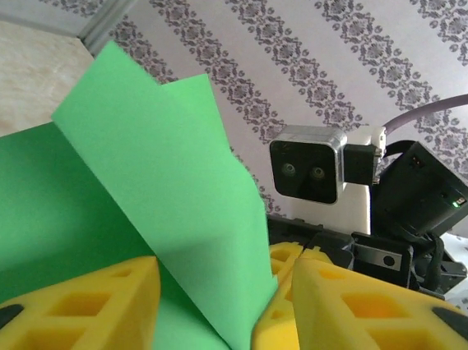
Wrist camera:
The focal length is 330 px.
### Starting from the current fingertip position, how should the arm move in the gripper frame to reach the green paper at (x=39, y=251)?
Left: 5.8 cm, up: 0.1 cm, forward: 0.7 cm

